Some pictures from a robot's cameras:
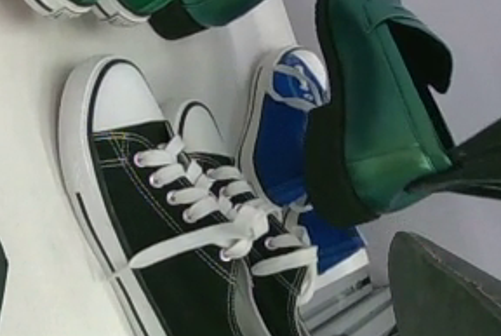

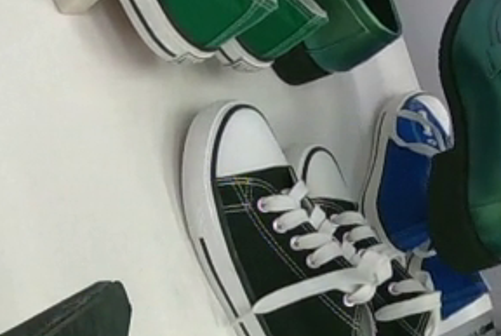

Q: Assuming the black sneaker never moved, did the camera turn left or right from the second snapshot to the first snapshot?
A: Right.
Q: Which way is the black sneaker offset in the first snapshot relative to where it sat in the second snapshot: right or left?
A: Left.
